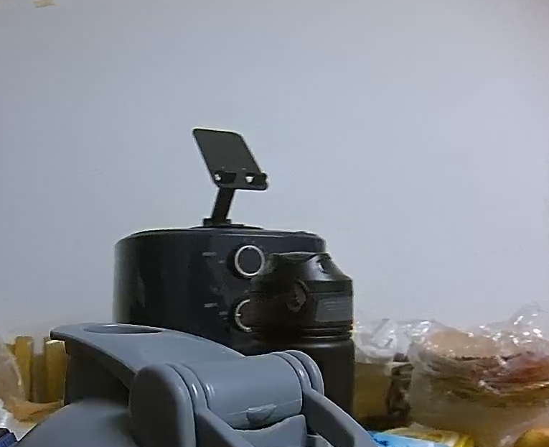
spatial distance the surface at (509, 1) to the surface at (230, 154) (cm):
128.5
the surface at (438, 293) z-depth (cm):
120.7
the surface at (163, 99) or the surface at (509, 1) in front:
surface at (163, 99)
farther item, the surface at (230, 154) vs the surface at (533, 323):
surface at (533, 323)
